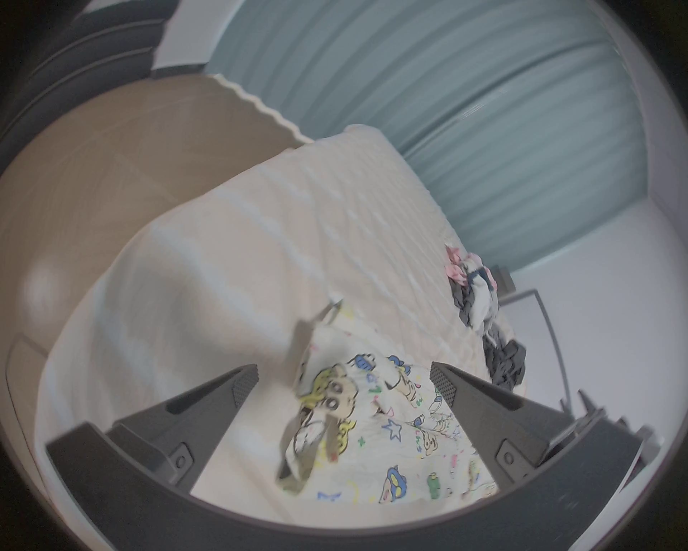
The distance from the camera to the surface at (434, 197) comes out to 128.8 centimeters.
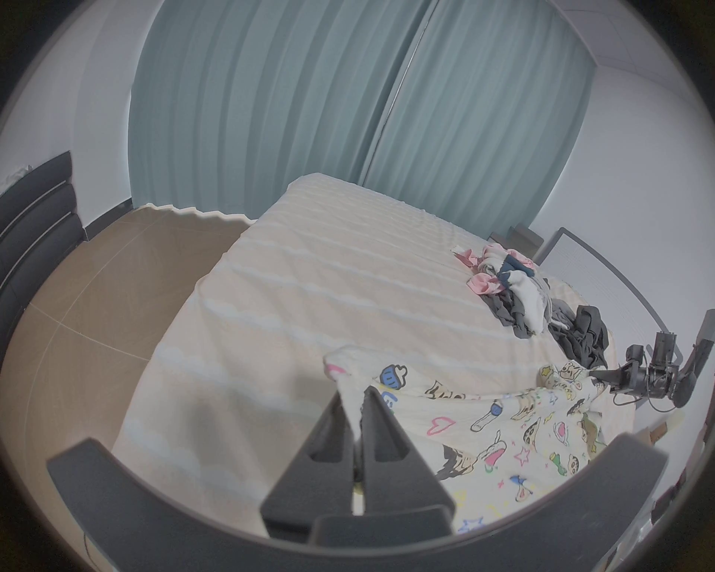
The distance from the camera to the surface at (424, 331) comes out to 26.9 centimeters.
